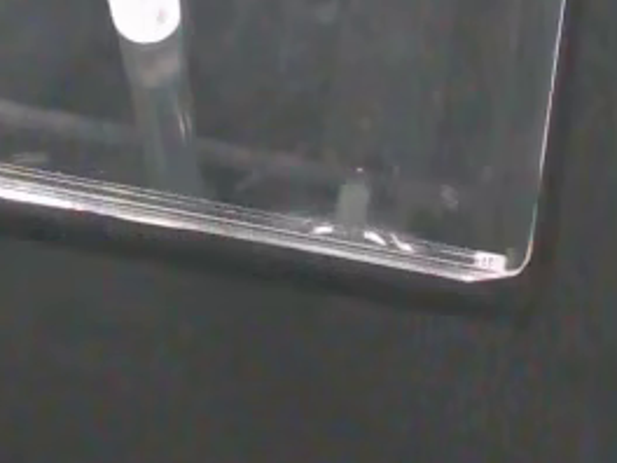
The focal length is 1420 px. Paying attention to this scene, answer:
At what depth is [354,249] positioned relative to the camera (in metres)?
0.332

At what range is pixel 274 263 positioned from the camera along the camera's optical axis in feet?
1.086

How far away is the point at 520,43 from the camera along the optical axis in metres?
0.349

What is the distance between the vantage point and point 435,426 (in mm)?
320

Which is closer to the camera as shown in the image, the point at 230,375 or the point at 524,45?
the point at 230,375

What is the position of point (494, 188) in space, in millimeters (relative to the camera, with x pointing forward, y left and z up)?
(337, -44, 10)

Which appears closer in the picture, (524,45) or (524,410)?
(524,410)

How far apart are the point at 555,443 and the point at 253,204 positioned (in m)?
0.088

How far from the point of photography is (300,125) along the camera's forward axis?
341 millimetres

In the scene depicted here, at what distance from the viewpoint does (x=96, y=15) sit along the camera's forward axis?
0.348 metres

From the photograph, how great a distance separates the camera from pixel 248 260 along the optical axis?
13.04 inches

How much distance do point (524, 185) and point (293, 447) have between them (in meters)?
0.082

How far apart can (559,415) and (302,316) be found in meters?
0.062

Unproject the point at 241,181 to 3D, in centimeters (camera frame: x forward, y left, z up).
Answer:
(33.6, 1.6, 1.2)

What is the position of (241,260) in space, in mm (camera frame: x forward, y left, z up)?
(331, 15, -7)

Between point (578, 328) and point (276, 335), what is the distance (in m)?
0.069

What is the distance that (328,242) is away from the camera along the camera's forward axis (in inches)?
13.09

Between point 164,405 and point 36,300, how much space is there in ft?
0.124

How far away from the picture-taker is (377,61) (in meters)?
0.347

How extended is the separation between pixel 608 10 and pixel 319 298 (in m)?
0.105
